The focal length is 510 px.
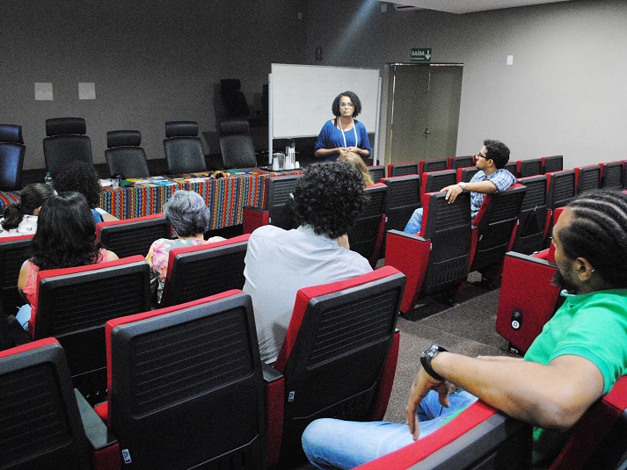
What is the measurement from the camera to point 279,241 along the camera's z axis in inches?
68.3

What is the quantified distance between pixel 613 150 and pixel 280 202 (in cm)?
534

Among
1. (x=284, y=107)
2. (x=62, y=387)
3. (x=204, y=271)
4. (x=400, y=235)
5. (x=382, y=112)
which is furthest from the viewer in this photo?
(x=382, y=112)

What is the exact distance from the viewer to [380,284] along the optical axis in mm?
1525

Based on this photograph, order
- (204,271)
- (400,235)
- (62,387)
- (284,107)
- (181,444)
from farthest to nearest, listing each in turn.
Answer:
(284,107)
(400,235)
(204,271)
(181,444)
(62,387)

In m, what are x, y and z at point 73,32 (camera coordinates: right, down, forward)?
(-3.83, -3.22, 8.14)

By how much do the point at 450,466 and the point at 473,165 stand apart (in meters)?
6.37

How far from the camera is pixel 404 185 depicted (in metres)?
3.94

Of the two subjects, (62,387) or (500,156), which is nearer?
(62,387)

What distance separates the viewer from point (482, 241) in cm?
352

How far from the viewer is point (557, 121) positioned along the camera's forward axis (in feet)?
24.0

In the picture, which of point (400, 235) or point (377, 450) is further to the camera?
point (400, 235)

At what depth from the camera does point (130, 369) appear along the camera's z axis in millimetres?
1189

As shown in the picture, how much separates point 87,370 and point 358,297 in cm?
109

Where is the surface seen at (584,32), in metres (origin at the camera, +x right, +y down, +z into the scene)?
(3.61, -2.71, 6.87)

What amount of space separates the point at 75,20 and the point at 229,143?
157 inches

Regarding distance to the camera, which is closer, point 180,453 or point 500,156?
point 180,453

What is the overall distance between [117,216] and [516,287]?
330 cm

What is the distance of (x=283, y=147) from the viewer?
33.9ft

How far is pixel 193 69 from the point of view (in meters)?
9.50

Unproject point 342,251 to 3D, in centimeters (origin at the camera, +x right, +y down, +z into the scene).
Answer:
(10, 6, 178)

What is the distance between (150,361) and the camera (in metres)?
1.22

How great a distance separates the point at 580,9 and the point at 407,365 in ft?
20.8
